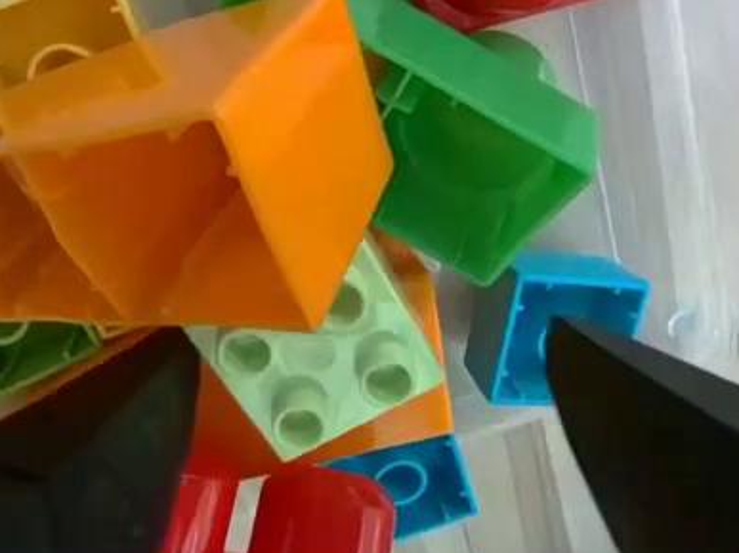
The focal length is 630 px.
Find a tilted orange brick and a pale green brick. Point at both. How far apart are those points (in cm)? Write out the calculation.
Tilted orange brick: at (170, 174), depth ≈ 8.3 cm
Pale green brick: at (323, 365), depth ≈ 9.9 cm
Difference across the image ≈ 3.5 cm
Depth difference = 9.9 - 8.3 = 1.6 cm
Distance = √(difference across the image² + depth difference²) = √(3.5² + 1.6²) = 3.8 cm
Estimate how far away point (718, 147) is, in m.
0.16
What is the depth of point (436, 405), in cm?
12.9
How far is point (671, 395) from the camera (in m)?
0.07
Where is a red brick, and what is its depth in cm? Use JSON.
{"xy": [285, 536], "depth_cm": 11.6}
